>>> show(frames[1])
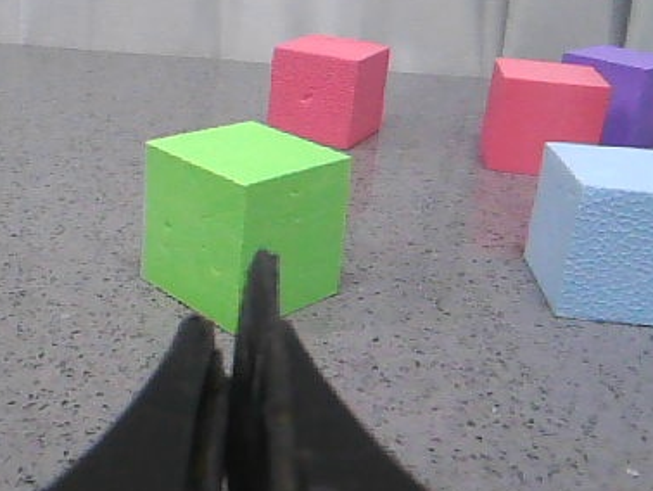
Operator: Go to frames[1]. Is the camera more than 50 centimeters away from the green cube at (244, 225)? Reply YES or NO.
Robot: NO.
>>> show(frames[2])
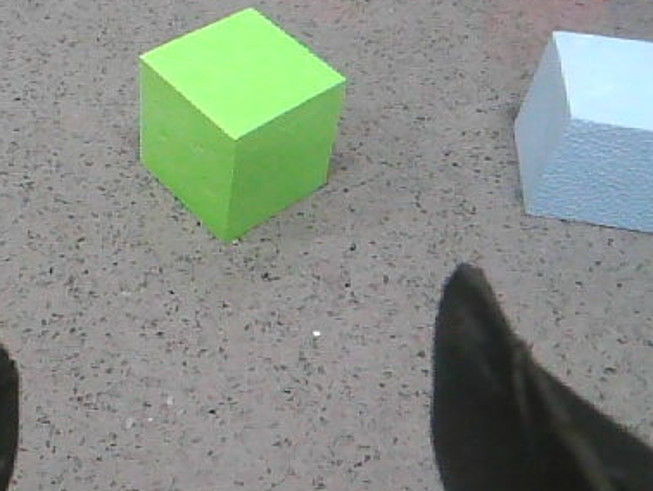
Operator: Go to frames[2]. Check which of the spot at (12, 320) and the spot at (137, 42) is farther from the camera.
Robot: spot at (137, 42)
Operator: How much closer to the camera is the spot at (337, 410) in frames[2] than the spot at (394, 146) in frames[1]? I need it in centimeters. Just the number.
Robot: 26
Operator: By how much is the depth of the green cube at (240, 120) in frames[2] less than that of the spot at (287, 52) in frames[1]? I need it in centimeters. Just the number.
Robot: 23
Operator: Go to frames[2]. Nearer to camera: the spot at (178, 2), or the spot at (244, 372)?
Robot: spot at (244, 372)
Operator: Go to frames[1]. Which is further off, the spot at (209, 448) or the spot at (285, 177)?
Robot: spot at (285, 177)
